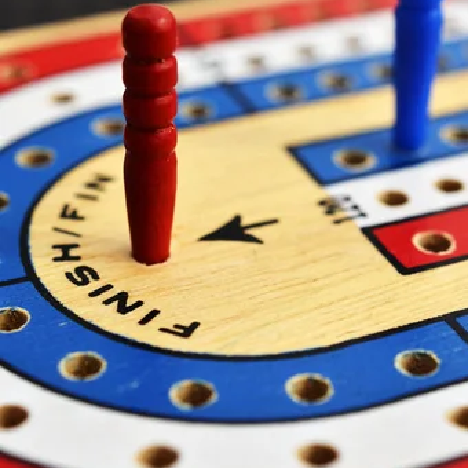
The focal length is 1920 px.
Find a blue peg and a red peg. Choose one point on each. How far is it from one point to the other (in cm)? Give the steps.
Blue peg: at (419, 17), depth ~ 23.5 cm
Red peg: at (149, 130), depth ~ 20.9 cm
Difference across the image ~ 3.4 cm
Depth difference = 23.5 - 20.9 = 2.6 cm
Distance = sqrt(difference across the image**2 + depth difference**2) = sqrt(3.4**2 + 2.6**2) = 4.3 cm
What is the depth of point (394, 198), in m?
0.23
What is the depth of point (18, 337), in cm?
20.7
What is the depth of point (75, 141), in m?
0.24
